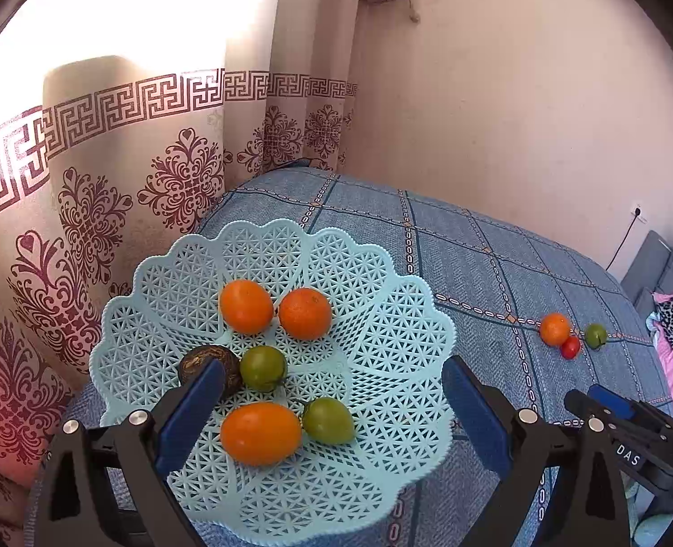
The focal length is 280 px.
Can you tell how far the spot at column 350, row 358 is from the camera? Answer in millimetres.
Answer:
194 millimetres
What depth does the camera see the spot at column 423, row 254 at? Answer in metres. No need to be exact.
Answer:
0.31 metres
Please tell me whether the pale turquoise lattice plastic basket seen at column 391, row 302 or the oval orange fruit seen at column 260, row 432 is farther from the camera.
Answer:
The pale turquoise lattice plastic basket
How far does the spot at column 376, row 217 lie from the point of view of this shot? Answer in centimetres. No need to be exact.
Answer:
36 centimetres
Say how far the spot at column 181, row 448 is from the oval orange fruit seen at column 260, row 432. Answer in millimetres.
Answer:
57 millimetres
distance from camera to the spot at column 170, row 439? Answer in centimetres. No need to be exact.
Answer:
6 centimetres
